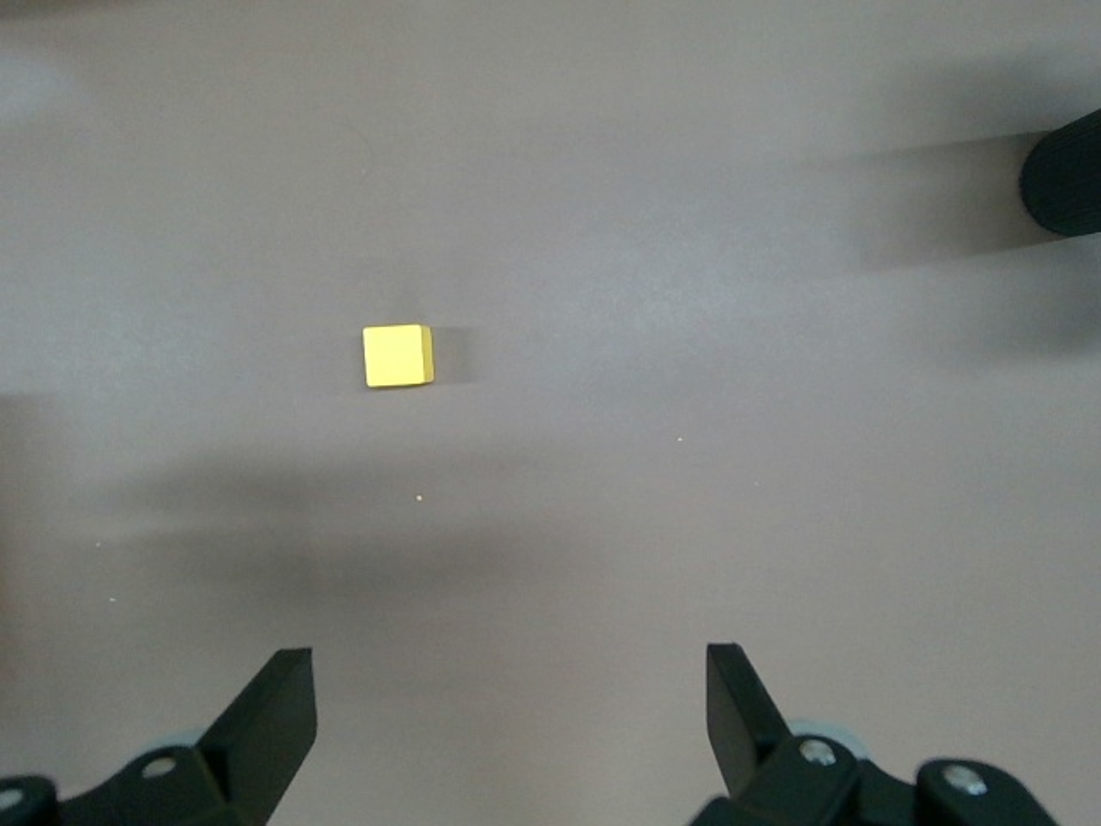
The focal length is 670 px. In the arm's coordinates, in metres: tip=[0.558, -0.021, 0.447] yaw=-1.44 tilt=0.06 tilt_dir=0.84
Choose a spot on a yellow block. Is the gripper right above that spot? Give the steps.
Yellow block: pixel (396, 351)
Where the gripper would land: (559, 447)
Gap right in the picture ≈ -0.135 m
Gap up in the picture ≈ 0.088 m
Picture right, in the arm's axes = (cos(yaw), sin(yaw)) = (cos(-1.44), sin(-1.44)) = (0.130, -0.991)
Picture up, in the arm's axes = (-sin(yaw), cos(yaw)) = (0.991, 0.130)
Move = gap right · picture right + gap up · picture up = -0.135 · (0.130, -0.991) + 0.088 · (0.991, 0.130) = (0.070, 0.145) m
Goal = tip + move = (0.558, -0.021) + (0.070, 0.145) = (0.628, 0.124) m
Distance to move = √(0.070² + 0.145²) = 0.161 m
Lined up (within 0.02 m)? 0.161 ≥ 0.02, so no
